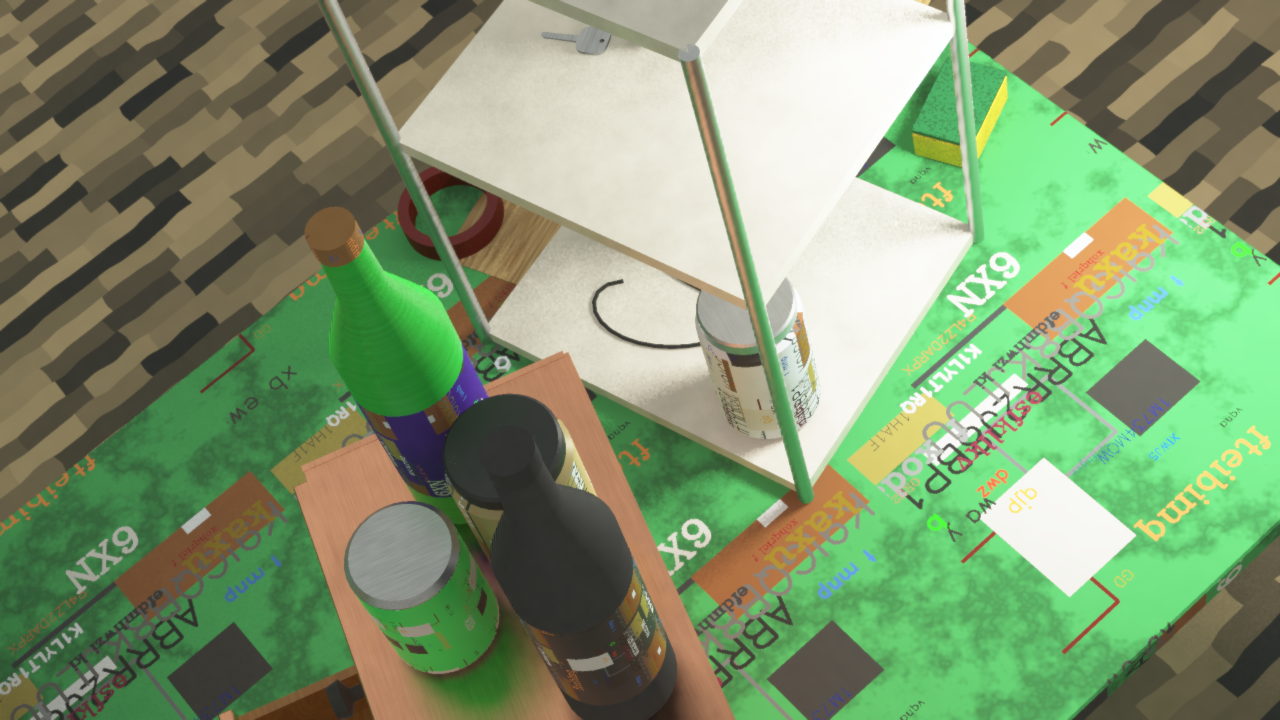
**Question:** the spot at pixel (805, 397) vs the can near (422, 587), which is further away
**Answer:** The spot at pixel (805, 397) is farther.

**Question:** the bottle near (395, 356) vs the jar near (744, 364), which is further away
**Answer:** The jar is farther.

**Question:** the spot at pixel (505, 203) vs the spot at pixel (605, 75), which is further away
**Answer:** The spot at pixel (505, 203) is farther.

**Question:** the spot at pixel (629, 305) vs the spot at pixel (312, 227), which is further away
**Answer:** The spot at pixel (629, 305) is farther.

